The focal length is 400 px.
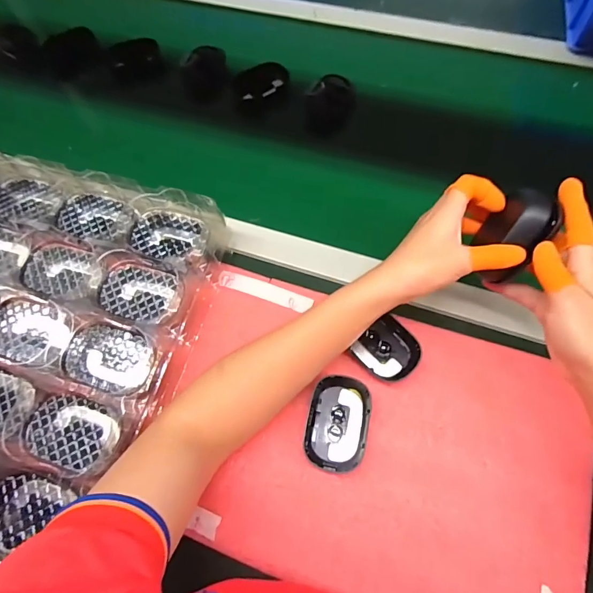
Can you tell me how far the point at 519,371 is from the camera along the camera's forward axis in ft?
1.32

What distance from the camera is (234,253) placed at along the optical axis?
1.593 ft

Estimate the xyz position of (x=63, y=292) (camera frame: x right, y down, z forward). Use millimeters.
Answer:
(-249, -4, 429)

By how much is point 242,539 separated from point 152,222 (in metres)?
0.34

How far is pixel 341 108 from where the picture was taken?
581mm

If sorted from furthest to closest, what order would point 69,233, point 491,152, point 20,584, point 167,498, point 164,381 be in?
point 491,152 > point 69,233 > point 164,381 > point 167,498 > point 20,584

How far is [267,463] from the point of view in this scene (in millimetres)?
394

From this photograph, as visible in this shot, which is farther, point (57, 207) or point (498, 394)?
point (57, 207)

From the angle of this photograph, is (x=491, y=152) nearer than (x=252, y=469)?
No

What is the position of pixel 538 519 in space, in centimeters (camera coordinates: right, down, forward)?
(21.4, 19.8, 35.7)

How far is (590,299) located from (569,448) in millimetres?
155

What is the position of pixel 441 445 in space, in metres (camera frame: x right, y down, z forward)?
(0.140, 0.144, 0.388)

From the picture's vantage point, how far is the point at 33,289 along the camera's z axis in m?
0.43

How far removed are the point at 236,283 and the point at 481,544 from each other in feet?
1.15

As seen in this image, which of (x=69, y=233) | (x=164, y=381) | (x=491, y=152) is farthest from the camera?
(x=491, y=152)

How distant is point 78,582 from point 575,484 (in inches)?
15.53

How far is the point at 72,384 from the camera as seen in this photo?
0.38 m

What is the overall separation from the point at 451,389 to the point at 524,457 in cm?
8.6

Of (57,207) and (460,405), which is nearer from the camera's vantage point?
(460,405)

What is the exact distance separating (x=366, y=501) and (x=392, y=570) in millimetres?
57

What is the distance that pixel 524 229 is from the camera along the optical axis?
1.137ft

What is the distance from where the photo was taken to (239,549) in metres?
0.36

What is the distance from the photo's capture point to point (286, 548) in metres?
0.36
